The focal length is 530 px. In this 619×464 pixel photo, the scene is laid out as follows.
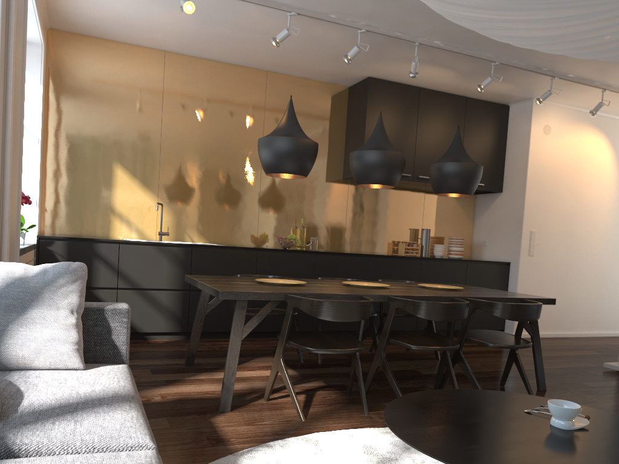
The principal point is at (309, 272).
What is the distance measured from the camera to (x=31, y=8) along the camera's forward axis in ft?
12.3

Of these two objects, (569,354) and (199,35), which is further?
(569,354)

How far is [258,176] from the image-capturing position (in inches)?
229

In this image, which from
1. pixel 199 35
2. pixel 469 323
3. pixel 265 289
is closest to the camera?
pixel 265 289

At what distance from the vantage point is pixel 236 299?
305 centimetres

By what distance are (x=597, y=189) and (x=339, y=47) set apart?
12.7 ft

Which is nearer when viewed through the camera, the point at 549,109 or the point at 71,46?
the point at 71,46

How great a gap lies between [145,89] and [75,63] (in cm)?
66

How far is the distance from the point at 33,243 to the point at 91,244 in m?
0.51

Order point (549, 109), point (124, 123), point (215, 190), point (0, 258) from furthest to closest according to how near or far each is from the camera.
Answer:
point (549, 109), point (215, 190), point (124, 123), point (0, 258)

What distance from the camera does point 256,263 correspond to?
5150mm

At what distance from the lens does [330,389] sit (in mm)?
3569

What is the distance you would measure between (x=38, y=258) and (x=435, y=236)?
178 inches

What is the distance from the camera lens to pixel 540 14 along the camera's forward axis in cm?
106

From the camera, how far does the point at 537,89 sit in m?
5.80

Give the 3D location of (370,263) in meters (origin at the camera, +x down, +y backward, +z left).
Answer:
(-0.10, -5.64, -0.65)

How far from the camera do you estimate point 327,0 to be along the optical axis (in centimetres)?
400

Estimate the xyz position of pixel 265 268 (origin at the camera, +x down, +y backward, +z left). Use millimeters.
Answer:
(-35, -5189, 431)

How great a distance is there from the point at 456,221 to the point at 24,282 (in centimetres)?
574

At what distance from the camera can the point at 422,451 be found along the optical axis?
4.39 ft

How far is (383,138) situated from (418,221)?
2996 millimetres

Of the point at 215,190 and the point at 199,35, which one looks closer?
the point at 199,35

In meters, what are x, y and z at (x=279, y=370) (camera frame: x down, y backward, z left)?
(0.57, -3.11, 0.17)
